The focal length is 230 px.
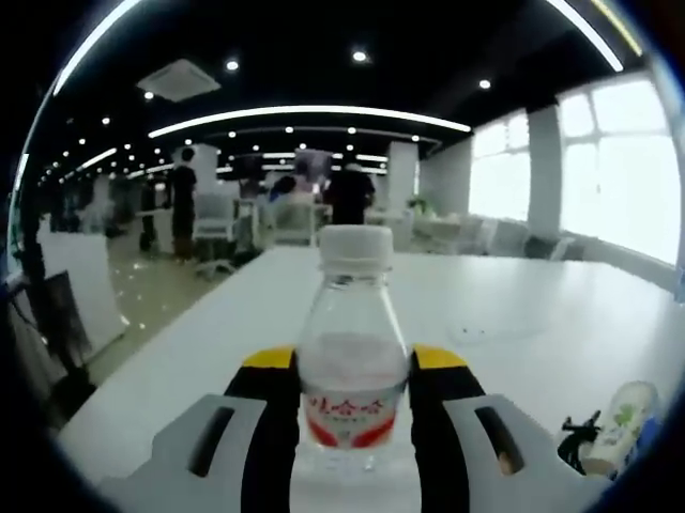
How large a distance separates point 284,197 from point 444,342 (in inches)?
84.43

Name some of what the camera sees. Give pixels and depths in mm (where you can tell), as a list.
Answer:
- clear water bottle (351, 353)
- white table (515, 310): 388 mm
- small white bottle (621, 428)

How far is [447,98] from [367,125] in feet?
6.49

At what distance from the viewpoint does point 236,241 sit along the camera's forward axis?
103.00 inches

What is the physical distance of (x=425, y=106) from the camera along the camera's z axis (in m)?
3.32

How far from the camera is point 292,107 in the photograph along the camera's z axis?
3.37 metres

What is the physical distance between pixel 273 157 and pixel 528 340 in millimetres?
5491

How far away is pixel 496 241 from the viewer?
80.62 inches

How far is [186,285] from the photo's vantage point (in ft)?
6.72

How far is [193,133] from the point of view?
3656mm

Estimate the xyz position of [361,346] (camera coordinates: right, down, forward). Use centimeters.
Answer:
(0.4, 3.8, 8.3)

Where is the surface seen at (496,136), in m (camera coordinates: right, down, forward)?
(2.501, -1.984, 3.005)

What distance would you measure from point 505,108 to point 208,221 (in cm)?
466.9

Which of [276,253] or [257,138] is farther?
[257,138]

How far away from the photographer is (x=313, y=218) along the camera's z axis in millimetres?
2224

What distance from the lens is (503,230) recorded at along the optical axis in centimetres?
201.9

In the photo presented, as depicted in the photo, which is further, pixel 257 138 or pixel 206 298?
pixel 257 138

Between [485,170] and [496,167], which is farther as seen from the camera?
[485,170]
